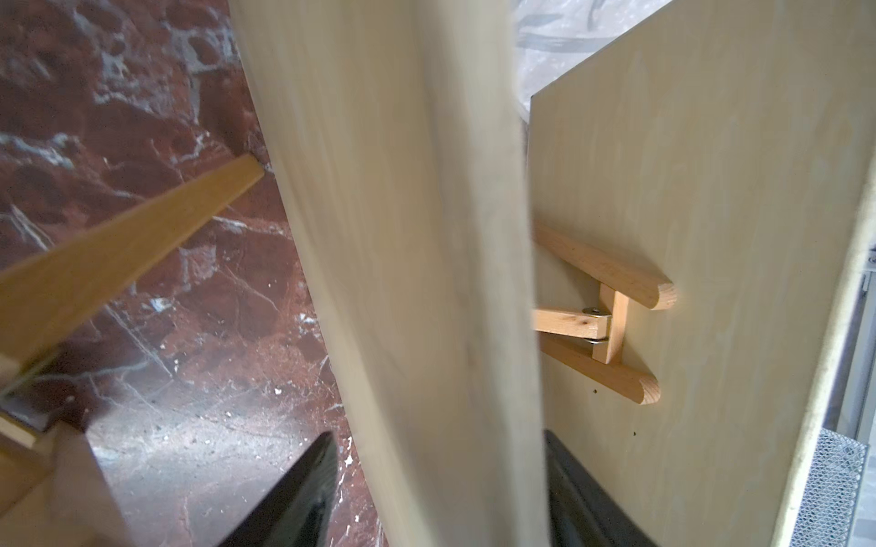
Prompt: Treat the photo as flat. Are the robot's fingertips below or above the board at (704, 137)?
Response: Below.

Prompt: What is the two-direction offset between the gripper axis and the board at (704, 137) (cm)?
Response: 16.8 centimetres right / 7.2 centimetres up.

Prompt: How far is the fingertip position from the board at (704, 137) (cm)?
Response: 23.3 centimetres.

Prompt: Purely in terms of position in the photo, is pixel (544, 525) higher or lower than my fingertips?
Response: Lower.

